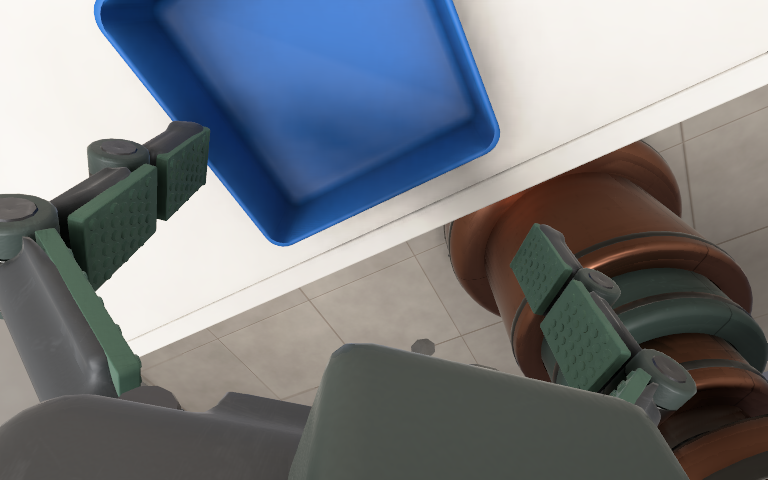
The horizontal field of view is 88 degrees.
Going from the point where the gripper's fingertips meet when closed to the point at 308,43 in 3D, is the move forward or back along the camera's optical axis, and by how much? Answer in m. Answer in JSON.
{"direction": "forward", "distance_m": 0.034}

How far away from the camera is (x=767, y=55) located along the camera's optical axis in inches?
8.26

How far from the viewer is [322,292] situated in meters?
1.223

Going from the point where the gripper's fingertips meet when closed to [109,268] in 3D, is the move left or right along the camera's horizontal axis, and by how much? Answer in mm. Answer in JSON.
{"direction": "left", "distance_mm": 71}

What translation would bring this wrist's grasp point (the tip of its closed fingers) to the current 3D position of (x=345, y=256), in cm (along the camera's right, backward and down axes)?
(-2.3, -10.6, 2.7)

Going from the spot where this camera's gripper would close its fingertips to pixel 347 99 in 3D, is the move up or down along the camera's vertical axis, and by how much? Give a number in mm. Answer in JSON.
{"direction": "up", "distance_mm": 61}

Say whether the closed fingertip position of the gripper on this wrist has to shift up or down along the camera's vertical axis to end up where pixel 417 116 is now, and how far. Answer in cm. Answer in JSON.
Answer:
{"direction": "up", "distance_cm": 5.4}

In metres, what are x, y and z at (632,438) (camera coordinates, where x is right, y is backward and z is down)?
(0.021, -0.034, 0.017)

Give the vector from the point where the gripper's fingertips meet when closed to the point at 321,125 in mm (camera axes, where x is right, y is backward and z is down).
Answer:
(-32, -57, -49)

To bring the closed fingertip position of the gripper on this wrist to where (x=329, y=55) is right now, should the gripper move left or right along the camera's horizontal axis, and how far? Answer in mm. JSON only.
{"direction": "left", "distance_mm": 24}

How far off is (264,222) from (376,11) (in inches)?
4.75

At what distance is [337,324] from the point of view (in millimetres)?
1294

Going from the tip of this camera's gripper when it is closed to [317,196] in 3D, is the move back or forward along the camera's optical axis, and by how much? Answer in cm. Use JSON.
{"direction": "forward", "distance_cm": 7.6}

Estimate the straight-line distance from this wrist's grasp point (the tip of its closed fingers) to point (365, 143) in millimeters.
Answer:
75

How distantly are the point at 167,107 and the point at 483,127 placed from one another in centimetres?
14.8

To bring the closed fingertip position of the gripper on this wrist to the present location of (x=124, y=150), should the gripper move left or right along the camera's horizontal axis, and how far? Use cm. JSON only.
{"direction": "left", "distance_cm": 7.3}

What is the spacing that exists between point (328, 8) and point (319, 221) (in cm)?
10.6

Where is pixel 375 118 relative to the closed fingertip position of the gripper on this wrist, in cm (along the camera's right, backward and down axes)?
(-0.1, -5.5, -5.3)

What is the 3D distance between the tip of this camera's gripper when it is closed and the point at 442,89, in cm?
8.8

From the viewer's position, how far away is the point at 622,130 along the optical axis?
0.757 feet
